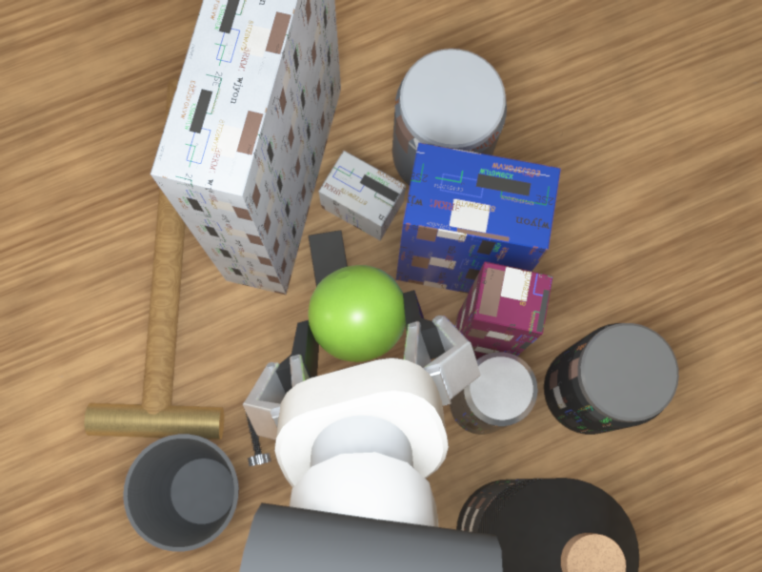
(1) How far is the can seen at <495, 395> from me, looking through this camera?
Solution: Seen from the camera, the can seen at <495, 395> lies at a depth of 0.680 m.
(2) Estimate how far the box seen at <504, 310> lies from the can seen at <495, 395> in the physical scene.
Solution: The actual distance between the can seen at <495, 395> and the box seen at <504, 310> is close to 0.085 m.
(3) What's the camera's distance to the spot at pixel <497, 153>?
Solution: The estimated depth of the spot at pixel <497, 153> from the camera is 0.858 m.
